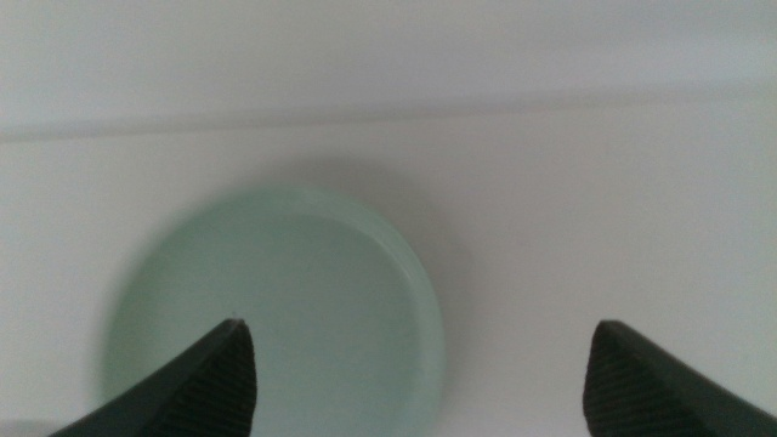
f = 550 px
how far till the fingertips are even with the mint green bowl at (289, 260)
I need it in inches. The mint green bowl: 7.1 inches.
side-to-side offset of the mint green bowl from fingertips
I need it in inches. Close to 2.5 inches to the left.
